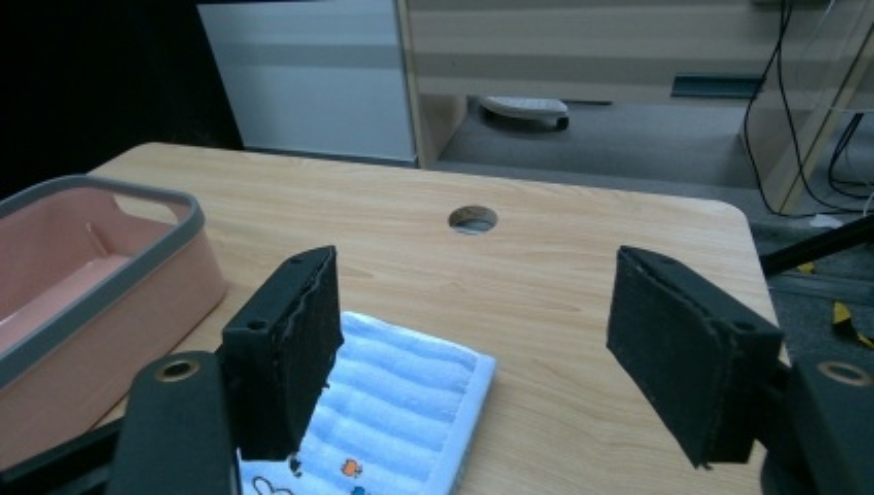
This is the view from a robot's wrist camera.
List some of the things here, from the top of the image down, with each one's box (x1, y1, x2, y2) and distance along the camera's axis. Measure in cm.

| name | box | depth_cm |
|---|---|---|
| black cable | [827, 113, 872, 200] | 122.9 |
| pink storage basket | [0, 175, 225, 468] | 42.3 |
| blue folded towel | [239, 311, 495, 495] | 26.9 |

